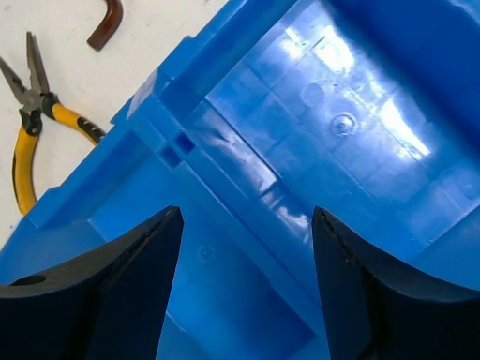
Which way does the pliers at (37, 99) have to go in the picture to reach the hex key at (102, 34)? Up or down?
Up
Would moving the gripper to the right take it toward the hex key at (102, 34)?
No
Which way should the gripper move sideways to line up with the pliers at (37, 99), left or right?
Left
